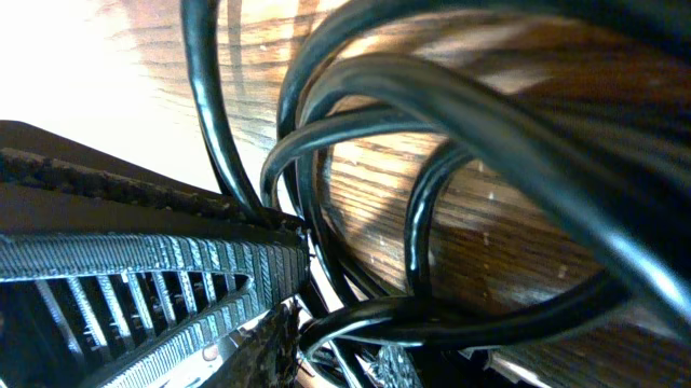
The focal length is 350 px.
point column 161, row 309 camera range (meters) = 0.076
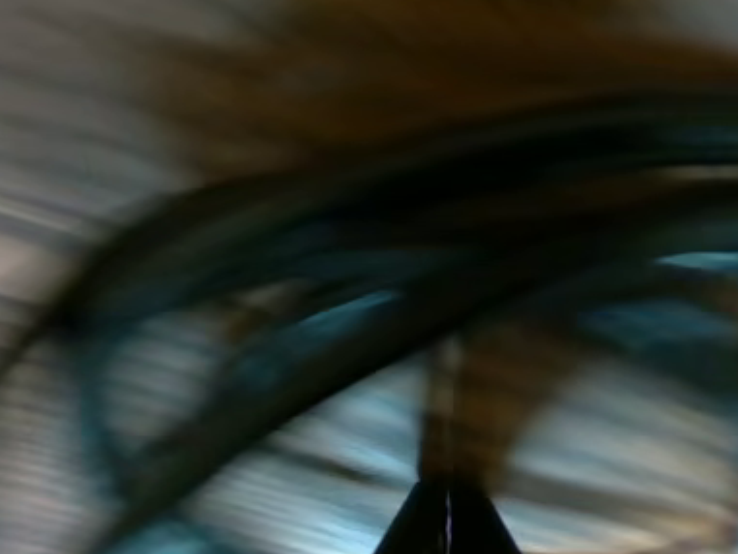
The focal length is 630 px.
point column 407, row 485 camera range (meters) = 0.096
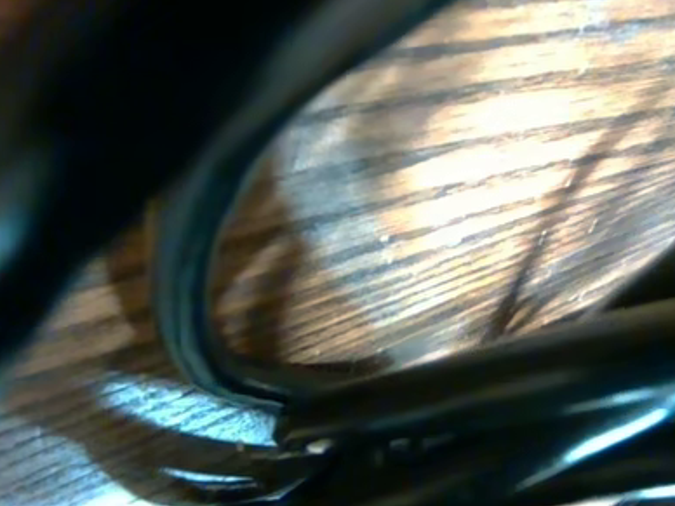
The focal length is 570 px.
point column 552, row 426 camera range (meters) = 0.077
